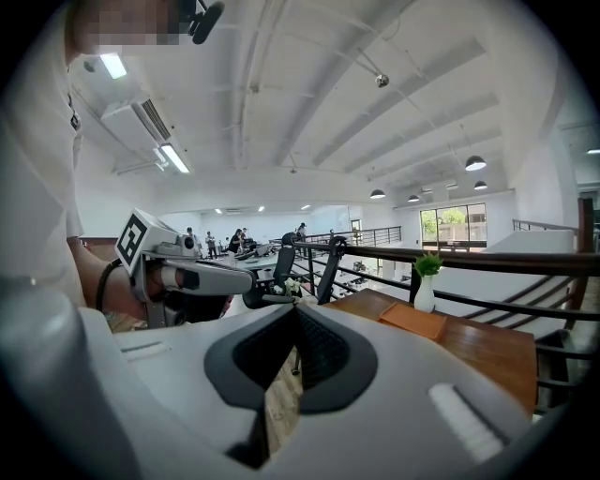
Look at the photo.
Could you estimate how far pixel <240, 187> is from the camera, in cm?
427.5 centimeters
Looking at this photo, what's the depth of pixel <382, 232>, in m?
6.181 meters
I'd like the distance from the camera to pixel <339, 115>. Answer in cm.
260.6 centimeters
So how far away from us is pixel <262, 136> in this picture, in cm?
307.2 centimeters
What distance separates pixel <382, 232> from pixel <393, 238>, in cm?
79.7 centimeters
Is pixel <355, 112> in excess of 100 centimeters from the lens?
Yes
